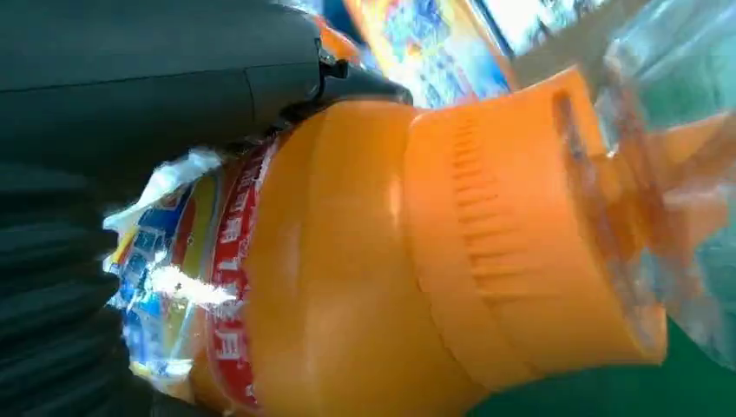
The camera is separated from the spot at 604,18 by 524 millimetres.
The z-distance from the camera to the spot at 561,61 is 542 millimetres.
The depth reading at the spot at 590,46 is 531 millimetres.
